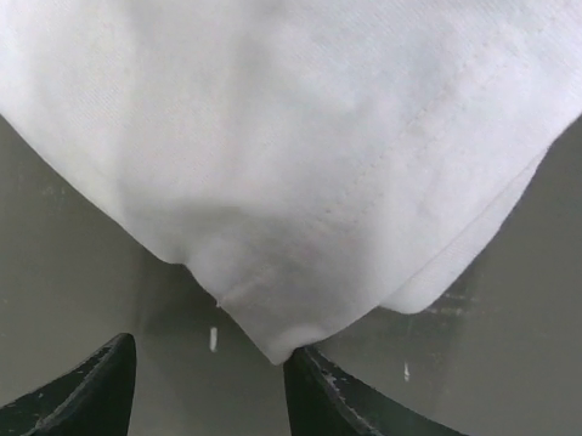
### Tell me whether the cloth located at (320, 146) sits left of the fingers.
No.

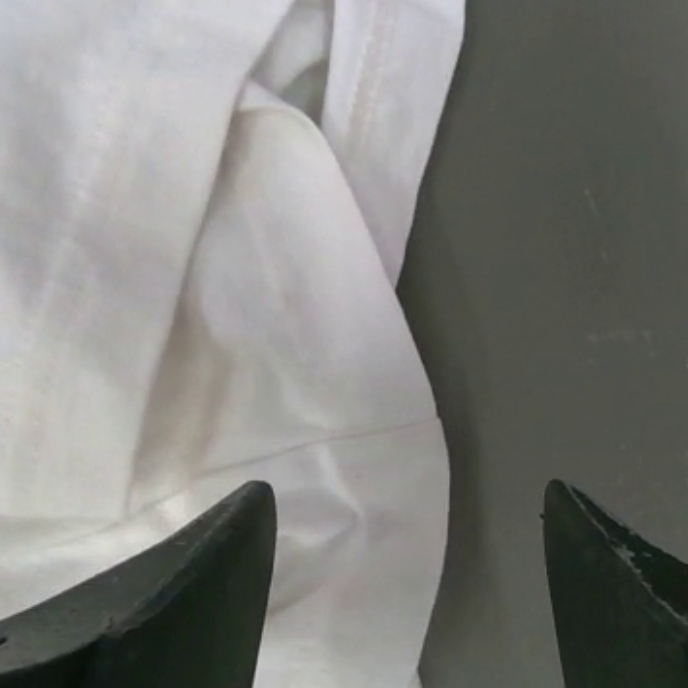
### Tell me whether the cloth located at (121, 154) sits left of the fingers.
Yes.

